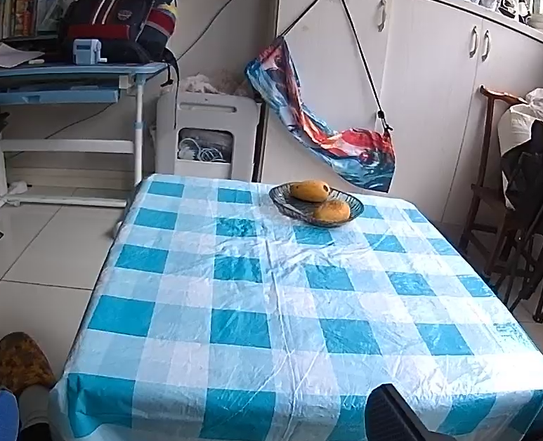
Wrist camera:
The distance between the camera and the surface at (116, 5) comes out to 113.6 cm.
From the look of it, the surface at (382, 429) is 10.0 cm from the camera.
The z-distance from the camera to the surface at (344, 224) is 65.5 cm.
Between the surface at (507, 94) and the surface at (176, 307), the one closer to the camera is the surface at (176, 307).
The distance of the surface at (507, 94) from the surface at (537, 218) is about 55.8 cm.
The direct distance between the surface at (116, 5) and the surface at (344, 224) works out to 98.7 cm.
